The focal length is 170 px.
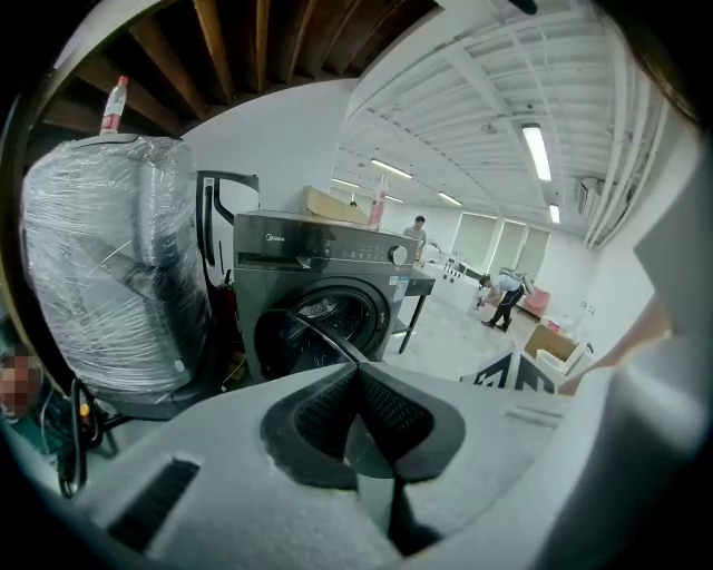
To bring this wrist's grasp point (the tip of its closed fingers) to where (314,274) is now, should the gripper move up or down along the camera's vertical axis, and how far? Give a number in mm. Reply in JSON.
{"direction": "up", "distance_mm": 70}

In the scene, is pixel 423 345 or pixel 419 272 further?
pixel 423 345

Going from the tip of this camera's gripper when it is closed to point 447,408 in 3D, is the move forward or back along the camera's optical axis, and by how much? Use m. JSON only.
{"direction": "back", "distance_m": 0.055}

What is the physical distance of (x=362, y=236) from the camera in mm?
479

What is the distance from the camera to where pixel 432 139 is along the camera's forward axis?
2280 mm

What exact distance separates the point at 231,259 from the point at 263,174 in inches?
35.38

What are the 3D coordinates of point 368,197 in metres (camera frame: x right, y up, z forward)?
(0.383, 2.830, 5.407)

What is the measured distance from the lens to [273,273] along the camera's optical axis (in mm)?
415

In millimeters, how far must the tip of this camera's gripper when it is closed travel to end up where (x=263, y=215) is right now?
402

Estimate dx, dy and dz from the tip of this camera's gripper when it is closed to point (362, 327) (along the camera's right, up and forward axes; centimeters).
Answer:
(1.6, -14.8, 58.3)

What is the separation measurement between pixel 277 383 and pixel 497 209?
265.76 inches

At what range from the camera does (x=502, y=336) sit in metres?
2.277

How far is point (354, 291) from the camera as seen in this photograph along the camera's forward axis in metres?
0.549

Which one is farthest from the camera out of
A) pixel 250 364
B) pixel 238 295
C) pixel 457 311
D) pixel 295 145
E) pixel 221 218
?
pixel 457 311

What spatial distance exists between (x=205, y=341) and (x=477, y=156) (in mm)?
4182

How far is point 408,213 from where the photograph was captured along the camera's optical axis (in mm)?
5733

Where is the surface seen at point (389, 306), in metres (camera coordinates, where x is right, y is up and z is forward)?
(0.125, -0.103, 0.638)

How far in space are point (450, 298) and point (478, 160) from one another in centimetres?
282.2

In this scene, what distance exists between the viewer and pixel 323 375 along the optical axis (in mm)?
92

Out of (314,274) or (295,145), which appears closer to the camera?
(314,274)

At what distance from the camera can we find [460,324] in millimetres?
2476

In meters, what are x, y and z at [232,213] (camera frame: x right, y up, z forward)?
(-0.847, 0.457, 0.948)

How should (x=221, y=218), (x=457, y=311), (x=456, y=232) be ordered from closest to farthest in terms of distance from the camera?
1. (x=221, y=218)
2. (x=457, y=311)
3. (x=456, y=232)

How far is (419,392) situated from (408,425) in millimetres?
17

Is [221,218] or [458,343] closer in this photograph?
[221,218]

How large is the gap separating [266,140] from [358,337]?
1821 millimetres

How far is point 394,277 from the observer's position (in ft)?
1.952
